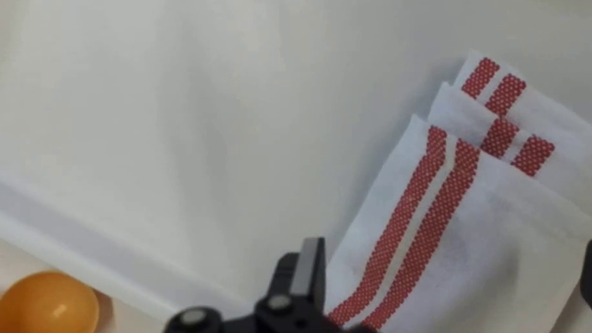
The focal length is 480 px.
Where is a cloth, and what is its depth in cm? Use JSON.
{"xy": [455, 264], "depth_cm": 20.0}
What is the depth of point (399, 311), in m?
0.212
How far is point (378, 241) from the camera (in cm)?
21.9
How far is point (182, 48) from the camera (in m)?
0.234
